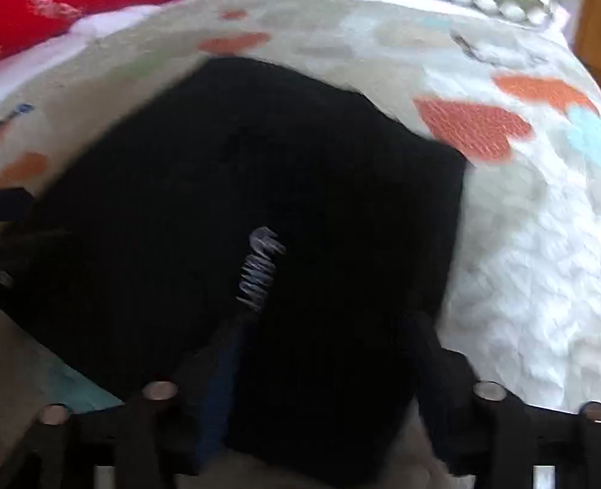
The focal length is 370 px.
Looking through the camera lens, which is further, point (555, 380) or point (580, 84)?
point (580, 84)

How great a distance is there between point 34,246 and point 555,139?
32.8 cm

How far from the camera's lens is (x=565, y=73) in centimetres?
32.5

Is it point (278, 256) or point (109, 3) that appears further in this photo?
point (109, 3)

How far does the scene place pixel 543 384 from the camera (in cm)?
11.8

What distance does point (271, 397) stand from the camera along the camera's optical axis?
11.2 cm

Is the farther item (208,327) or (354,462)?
(208,327)

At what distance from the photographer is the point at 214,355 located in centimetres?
9.2

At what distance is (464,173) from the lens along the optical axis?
0.592 feet

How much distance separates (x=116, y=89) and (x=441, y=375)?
0.385 meters

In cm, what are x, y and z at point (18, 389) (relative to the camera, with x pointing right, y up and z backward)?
(-12.6, -6.6, -12.3)

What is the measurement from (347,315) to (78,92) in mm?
394

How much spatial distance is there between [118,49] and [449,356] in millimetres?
560

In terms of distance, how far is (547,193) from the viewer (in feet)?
0.638

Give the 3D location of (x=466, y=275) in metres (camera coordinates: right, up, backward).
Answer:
(0.075, -0.015, -0.158)

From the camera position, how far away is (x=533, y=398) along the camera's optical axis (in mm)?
116

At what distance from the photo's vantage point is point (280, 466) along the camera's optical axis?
0.353 ft
